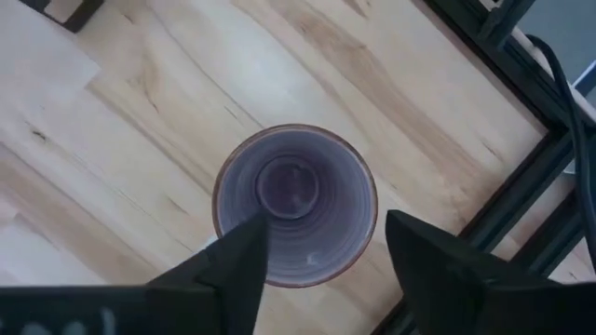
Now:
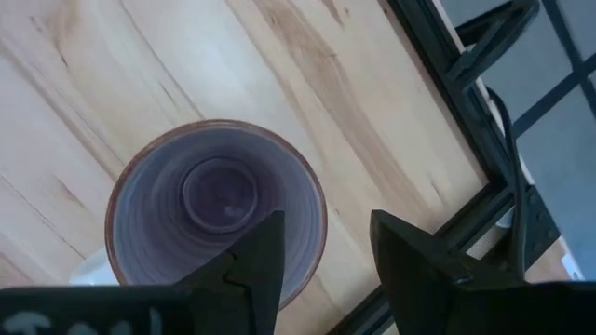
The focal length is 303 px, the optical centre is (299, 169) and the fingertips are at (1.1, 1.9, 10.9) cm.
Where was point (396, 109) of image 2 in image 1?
[433, 81]
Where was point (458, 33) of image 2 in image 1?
out of view
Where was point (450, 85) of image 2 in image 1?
[484, 45]
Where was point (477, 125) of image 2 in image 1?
[523, 77]
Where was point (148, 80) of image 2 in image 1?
[215, 105]
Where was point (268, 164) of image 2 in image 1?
[321, 155]
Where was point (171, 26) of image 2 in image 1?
[224, 57]
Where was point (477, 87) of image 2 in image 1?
[515, 40]
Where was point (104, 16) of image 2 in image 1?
[174, 64]
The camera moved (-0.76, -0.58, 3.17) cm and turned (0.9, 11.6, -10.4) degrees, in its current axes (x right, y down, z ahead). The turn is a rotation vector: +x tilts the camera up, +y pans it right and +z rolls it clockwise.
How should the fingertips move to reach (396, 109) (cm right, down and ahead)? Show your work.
Match in image 1: (433, 81)
Lens distortion: small
Corrected for the turn = (433, 81) rotated by (-0.9, -11.6, 10.4) degrees = (377, 110)
Shift in x = 377 − 396 = -19 px
Pixels from centre = 377 − 299 = 78 px
Depth = (focal length × move right − pixels from centre × move ahead) / shift = (303 × (-0.76) − 78 × 3.17) / (-19) = (-230.28 − 247.26) / (-19) = -477.54 / (-19) = 25.1 cm
Right of the camera = (x − centre x) × depth / focal length = (396 − 299) × 25.1 / 303 = 8.0 cm
Down from the camera = (y − centre y) × depth / focal length = (109 − 169) × 25.1 / 303 = -5.0 cm
From the fingertips = (right, down, depth) − fingertips = (8.0, -5.0, 25.1) − (1.1, 1.9, 10.9) = (6.9, -6.9, 14.2) cm
Between the fingers? no
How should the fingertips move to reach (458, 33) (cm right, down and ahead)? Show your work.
Match in image 1: out of view, so can't triangulate
Depth by eye ≈ 28.5 cm
Right of the camera ≈ 15.1 cm
Down from the camera ≈ -12.9 cm
From the fingertips = (right, down, depth) − fingertips = (15.1, -12.9, 28.5) − (1.1, 1.9, 10.9) = (14.0, -14.8, 17.6) cm
Between the fingers? no
